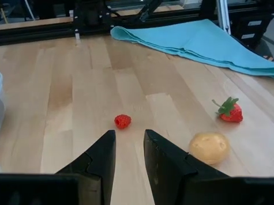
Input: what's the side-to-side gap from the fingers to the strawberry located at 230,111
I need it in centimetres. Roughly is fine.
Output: right: 17
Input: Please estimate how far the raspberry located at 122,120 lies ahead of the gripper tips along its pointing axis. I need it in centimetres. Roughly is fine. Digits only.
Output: 18
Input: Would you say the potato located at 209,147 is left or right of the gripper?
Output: right
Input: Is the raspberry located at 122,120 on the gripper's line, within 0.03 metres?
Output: nope
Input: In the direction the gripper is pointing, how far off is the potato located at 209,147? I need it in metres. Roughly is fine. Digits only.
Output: 0.11
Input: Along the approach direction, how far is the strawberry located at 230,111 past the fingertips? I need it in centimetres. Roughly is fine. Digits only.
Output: 18
